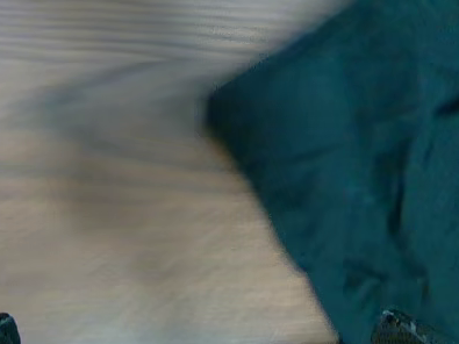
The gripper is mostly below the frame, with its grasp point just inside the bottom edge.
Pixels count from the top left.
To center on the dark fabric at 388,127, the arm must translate right.
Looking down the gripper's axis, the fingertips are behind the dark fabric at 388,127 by 18.7 cm.
